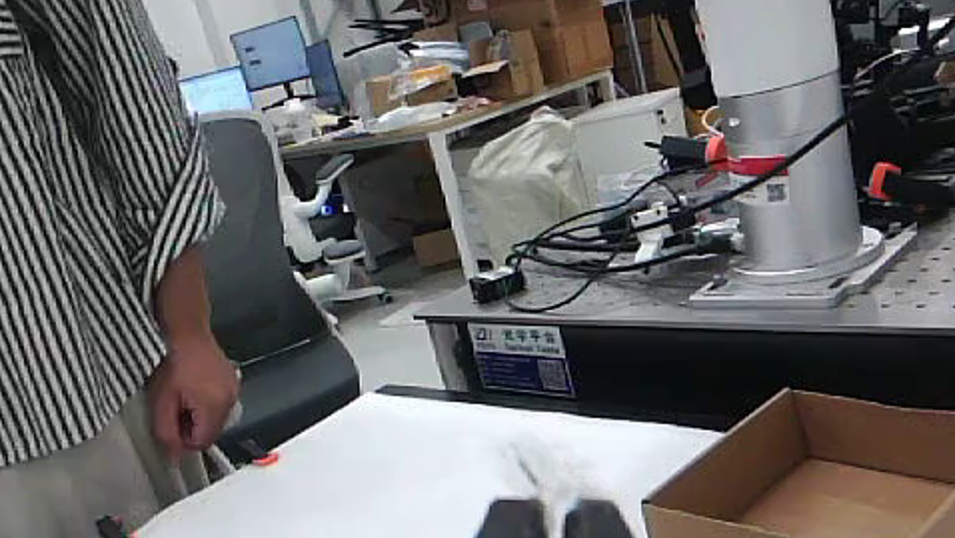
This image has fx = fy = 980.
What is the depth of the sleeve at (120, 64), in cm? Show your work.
Physical span ≈ 8.8 cm
Edges: (60, 92), (160, 47)
Apparent span = √((160 - 60)² + (92 - 47)²) = 110 px
Distance = focal length · physical span / apparent span = 980 · 8.8 / 110 = 78.4 cm
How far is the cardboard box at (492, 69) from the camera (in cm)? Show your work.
Physical span ≈ 28.7 cm
Edges: (465, 75), (537, 60)
Apparent span = √((537 - 465)² + (75 - 60)²) = 74 px
Distance = focal length · physical span / apparent span = 980 · 28.7 / 74 = 380.1 cm
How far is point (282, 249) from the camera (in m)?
2.21
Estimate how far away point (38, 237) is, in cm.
77.6
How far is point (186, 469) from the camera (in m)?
0.94
